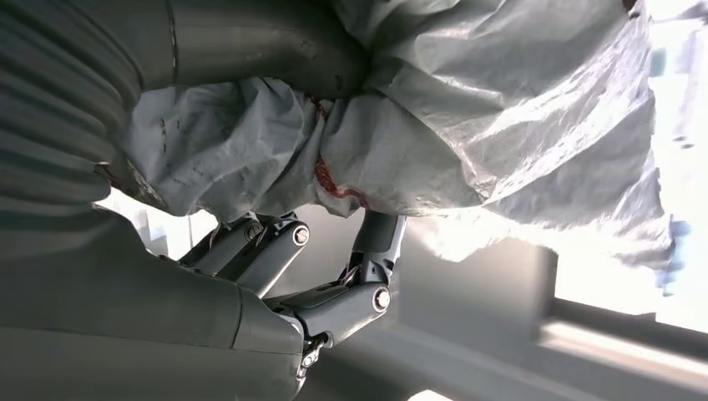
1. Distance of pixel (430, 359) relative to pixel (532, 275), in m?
~1.101m
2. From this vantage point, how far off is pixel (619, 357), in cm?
~238.7cm
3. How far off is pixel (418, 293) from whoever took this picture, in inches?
~126.8in
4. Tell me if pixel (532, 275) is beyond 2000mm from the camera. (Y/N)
Y
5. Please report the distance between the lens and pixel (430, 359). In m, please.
~3.075m
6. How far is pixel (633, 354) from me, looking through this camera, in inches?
~92.4in
